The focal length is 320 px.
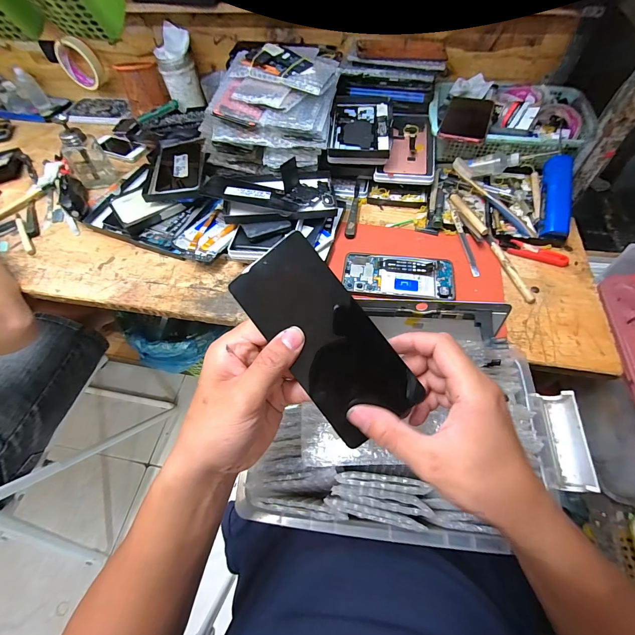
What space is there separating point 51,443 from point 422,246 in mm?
812

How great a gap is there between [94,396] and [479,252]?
1.28m

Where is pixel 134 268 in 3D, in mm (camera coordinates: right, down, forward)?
(-296, -80, 515)

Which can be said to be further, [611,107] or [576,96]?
[576,96]

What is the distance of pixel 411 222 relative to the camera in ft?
1.75

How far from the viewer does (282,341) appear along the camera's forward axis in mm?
236

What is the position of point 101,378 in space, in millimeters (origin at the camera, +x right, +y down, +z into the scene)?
(-780, 222, 1151)

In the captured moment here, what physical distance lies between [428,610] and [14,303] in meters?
0.64

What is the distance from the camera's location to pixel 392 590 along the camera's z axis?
0.953 ft

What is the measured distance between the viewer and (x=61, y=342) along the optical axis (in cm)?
67.7

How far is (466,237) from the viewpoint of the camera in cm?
49.6

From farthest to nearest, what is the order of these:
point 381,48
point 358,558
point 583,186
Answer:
1. point 381,48
2. point 583,186
3. point 358,558

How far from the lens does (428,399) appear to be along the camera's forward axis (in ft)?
0.92

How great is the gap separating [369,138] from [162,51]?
461 mm

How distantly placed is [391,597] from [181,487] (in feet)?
0.71

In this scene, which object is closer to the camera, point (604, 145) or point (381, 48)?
point (604, 145)

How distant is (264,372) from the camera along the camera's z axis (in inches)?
8.72

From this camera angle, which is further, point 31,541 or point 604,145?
point 31,541

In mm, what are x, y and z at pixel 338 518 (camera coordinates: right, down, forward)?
(19, 183, 290)

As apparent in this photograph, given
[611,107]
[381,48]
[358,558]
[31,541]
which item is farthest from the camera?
[31,541]

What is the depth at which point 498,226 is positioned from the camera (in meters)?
0.51

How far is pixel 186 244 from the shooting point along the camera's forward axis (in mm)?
488

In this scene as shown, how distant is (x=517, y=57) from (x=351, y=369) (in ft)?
2.05
